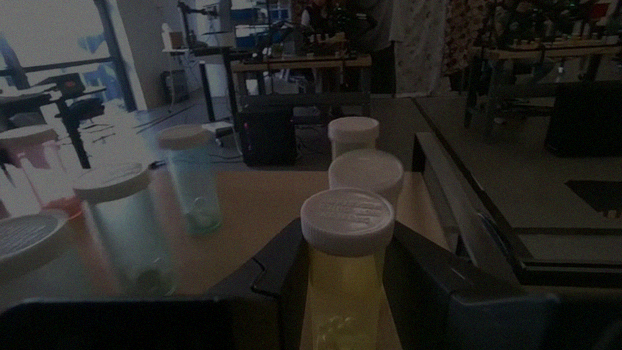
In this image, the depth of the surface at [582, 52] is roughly 2.8 metres.
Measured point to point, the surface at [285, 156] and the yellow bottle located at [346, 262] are 2.7 metres apart.
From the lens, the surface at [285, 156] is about 2.8 metres away.
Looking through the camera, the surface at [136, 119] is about 4.3 metres away.
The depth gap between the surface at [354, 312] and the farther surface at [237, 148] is 3.1 metres.
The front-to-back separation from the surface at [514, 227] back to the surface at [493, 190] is 0.4 metres.
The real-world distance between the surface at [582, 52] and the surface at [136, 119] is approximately 5.1 metres.
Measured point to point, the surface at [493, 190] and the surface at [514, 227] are 0.5 metres apart.
